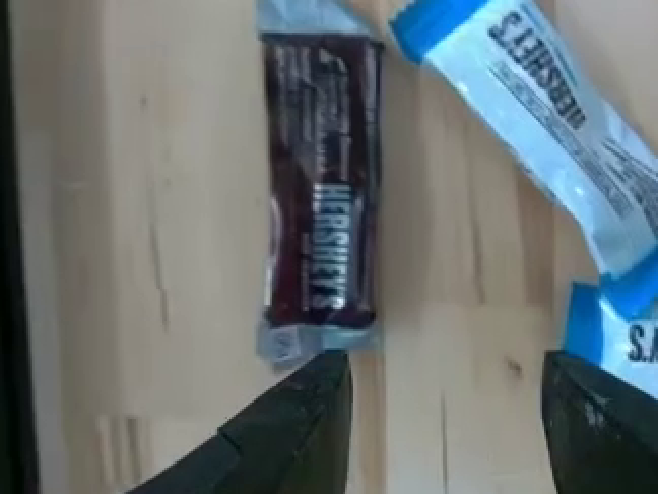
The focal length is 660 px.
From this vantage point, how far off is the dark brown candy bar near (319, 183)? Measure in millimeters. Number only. 157
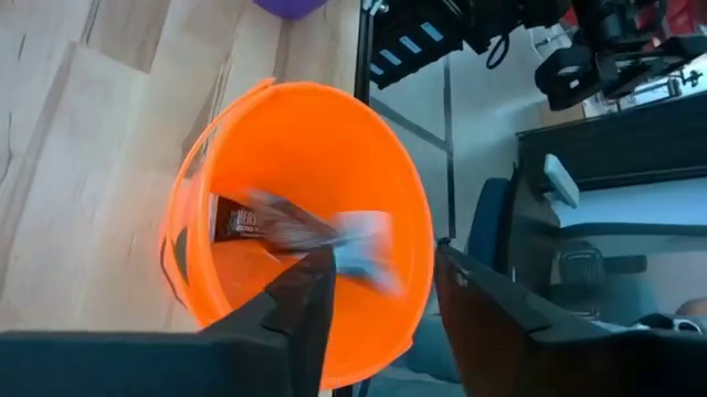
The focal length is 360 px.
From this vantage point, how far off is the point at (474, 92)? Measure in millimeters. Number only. 2775
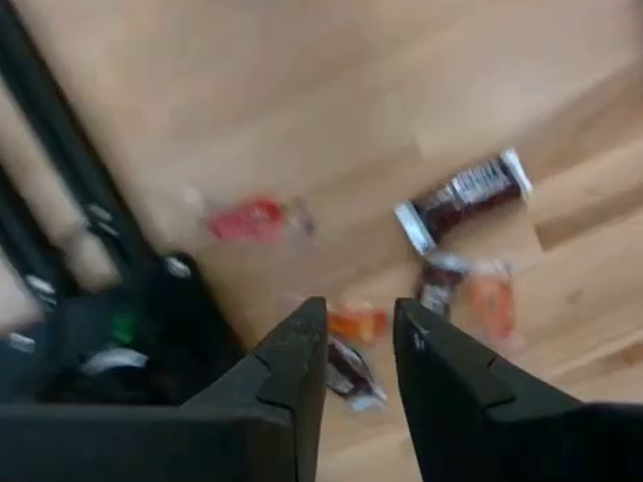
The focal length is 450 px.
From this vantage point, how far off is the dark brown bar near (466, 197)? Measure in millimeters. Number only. 279
